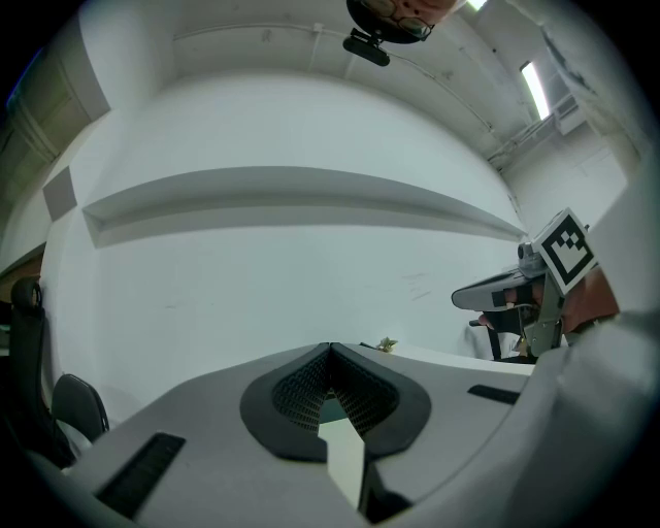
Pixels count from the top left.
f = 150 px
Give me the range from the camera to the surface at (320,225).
That's 26.9 in.
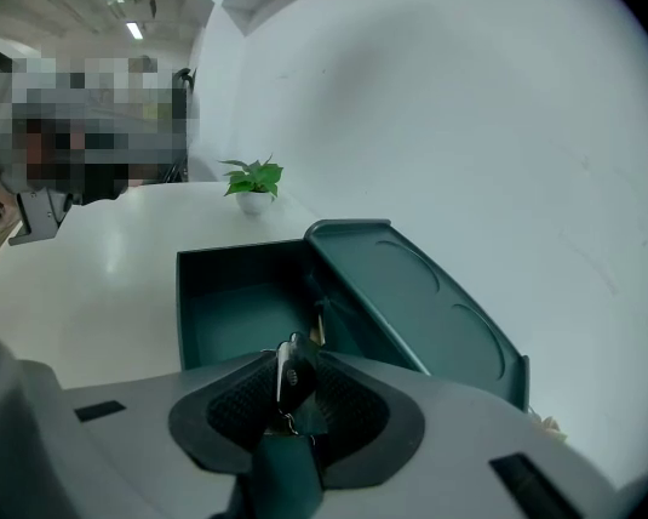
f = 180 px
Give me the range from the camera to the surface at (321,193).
That's 14.5 in.
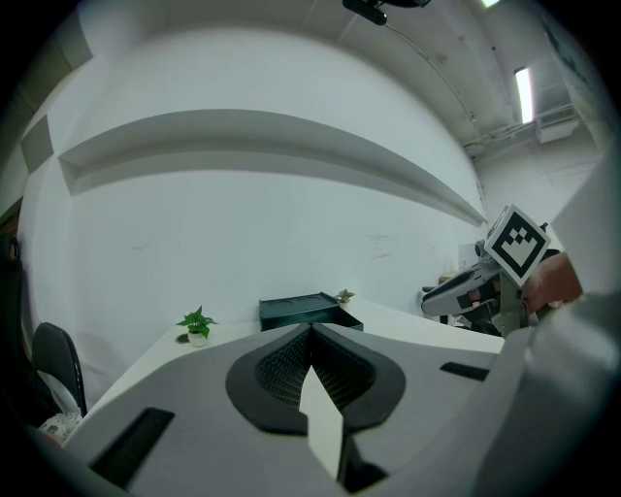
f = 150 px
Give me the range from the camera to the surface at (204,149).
That's 18.5 in.
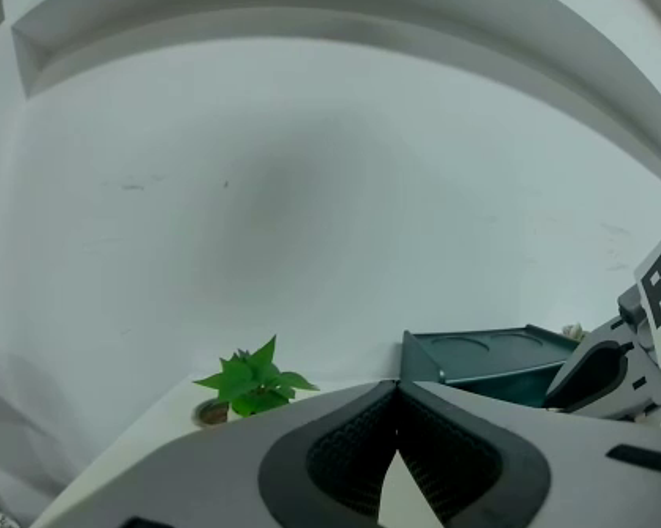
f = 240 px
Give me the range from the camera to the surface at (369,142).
That's 14.0 in.
